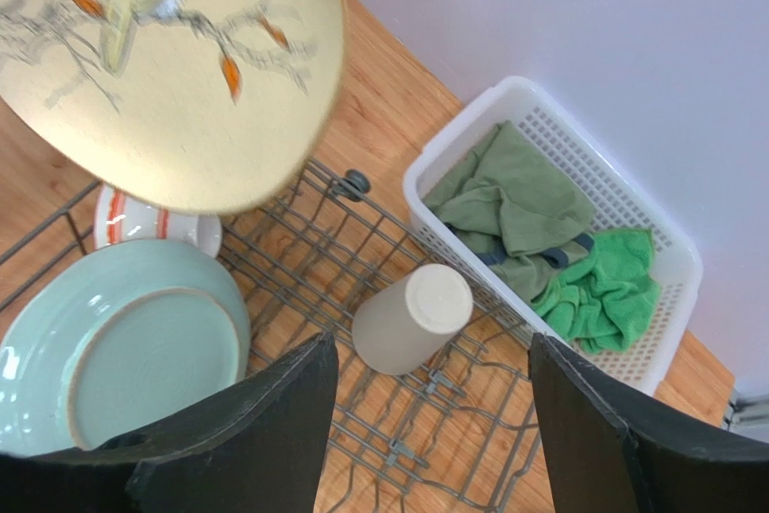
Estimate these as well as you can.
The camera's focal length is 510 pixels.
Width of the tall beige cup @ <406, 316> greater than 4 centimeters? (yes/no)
Yes
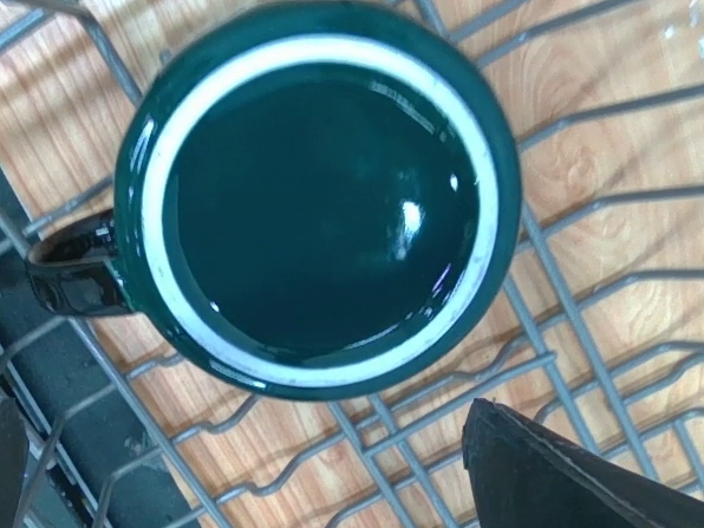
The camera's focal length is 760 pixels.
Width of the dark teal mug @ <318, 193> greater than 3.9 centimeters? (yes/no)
Yes
